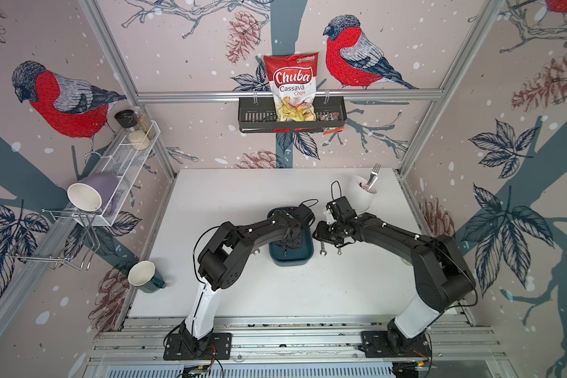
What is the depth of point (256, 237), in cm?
57.8
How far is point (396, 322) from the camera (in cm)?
64.9
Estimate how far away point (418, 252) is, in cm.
48.6
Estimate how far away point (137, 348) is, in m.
0.764
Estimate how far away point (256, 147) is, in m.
1.193
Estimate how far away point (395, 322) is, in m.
0.653
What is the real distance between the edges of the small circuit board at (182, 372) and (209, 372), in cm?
8.0
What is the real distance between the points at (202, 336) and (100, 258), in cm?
44.5
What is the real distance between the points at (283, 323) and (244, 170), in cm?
74.6
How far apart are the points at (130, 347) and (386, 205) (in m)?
1.117
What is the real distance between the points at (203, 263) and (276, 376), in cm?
43.1
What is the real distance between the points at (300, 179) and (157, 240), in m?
0.709
